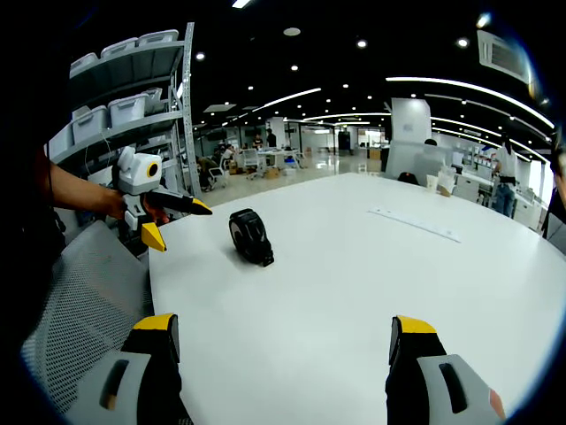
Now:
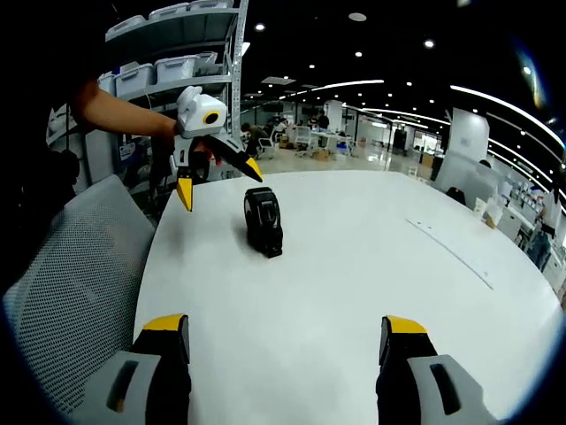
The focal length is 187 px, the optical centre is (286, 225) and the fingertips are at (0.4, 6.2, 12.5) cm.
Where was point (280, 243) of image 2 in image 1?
[270, 252]
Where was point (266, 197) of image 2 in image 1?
[251, 216]
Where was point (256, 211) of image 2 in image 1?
[245, 229]
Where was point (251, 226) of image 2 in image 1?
[242, 244]
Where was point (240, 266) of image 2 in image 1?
[242, 278]
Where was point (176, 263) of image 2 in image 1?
[179, 290]
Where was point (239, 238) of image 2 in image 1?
[231, 257]
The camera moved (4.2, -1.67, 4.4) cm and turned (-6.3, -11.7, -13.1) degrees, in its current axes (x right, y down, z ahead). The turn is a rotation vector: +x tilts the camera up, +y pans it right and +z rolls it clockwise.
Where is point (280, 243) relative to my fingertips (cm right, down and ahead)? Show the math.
Same point in image 1: (270, 252)
Lens distortion: small
Without the rotation = (270, 252) rotated by (6.3, 11.7, 13.1) degrees = (305, 231)
Parallax in x = 305 - 280 = 25 px
Pixels from centre = 305 - 286 = 19 px
Depth = (focal length × move right - pixels from centre × move ahead) / parallax = (187 × 4.2 - 19 × 4.4) / 25 = (785.4 - 83.6) / 25 = 701.8 / 25 = 28.1 cm
Right of the camera = (x - centre x) × depth / focal length = (280 - 286) × 28.1 / 187 = -0.9 cm
Down from the camera = (y - centre y) × depth / focal length = (243 - 225) × 28.1 / 187 = 2.7 cm
Offset = (right, down, depth) - fingertips = (-0.9, 2.7, 28.1) - (0.4, 6.2, 12.5) = (-1.3, -3.5, 15.6) cm
If I closed now, would that point be between the fingertips? no
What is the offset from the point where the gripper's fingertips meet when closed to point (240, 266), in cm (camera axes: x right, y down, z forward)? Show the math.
Same point in image 1: (242, 278)
Lens distortion: small
Without the rotation = (242, 278) rotated by (6.3, 11.7, 13.1) degrees = (273, 249)
Parallax in x = 273 - 240 = 33 px
Pixels from centre = 273 - 286 = -13 px
Depth = (focal length × move right - pixels from centre × move ahead) / parallax = (187 × 4.2 - (-13) × 4.4) / 33 = (785.4 - (-57.2)) / 33 = 842.6 / 33 = 25.5 cm
Right of the camera ≈ -6.4 cm
Down from the camera ≈ 5.7 cm
Offset = (right, down, depth) - fingertips = (-6.4, 5.7, 25.5) - (0.4, 6.2, 12.5) = (-6.8, -0.5, 13.0) cm
If I closed now, would that point be between the fingertips? no
